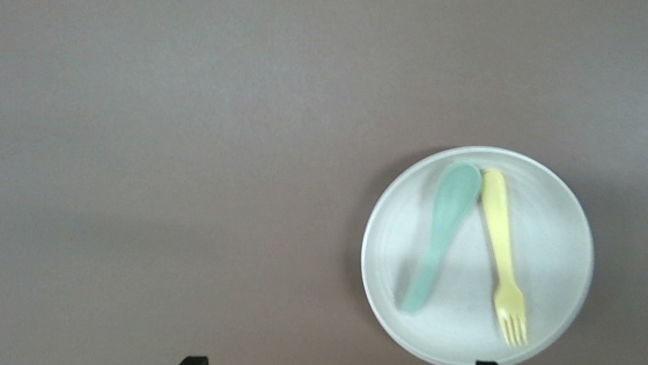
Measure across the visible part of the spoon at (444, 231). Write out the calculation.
Actual span: about 14.0 cm
Edge pixels: (422, 307), (466, 162)
Apparent span = sqrt((466 - 422)^2 + (307 - 162)^2) = 152 px
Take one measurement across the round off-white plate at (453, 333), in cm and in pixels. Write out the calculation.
Actual span: about 20.5 cm
Edge pixels: (361, 258), (593, 258)
Apparent span = 593 - 361 = 232 px
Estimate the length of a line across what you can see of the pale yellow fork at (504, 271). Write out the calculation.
Actual span: about 16.3 cm
Edge pixels: (489, 171), (516, 344)
Apparent span = sqrt((516 - 489)^2 + (344 - 171)^2) = 175 px
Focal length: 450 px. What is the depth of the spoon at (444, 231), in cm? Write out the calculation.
Depth = focal length * actual span / apparent span = 450 * 14.0 / 152 = 41.4 cm
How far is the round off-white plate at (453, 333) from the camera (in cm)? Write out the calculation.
Depth = focal length * actual span / apparent span = 450 * 20.5 / 232 = 39.8 cm
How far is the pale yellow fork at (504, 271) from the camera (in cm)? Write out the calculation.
Depth = focal length * actual span / apparent span = 450 * 16.3 / 175 = 41.9 cm
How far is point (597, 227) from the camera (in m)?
0.407
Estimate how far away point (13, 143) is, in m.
0.404
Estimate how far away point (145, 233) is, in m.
0.416
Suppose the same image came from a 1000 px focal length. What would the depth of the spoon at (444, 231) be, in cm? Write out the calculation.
Depth = focal length * actual span / apparent span = 1000 * 14.0 / 152 = 92.1 cm
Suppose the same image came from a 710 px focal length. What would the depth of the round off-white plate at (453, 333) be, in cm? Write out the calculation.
Depth = focal length * actual span / apparent span = 710 * 20.5 / 232 = 62.7 cm
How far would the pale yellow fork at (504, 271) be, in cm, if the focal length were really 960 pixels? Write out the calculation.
Depth = focal length * actual span / apparent span = 960 * 16.3 / 175 = 89.4 cm
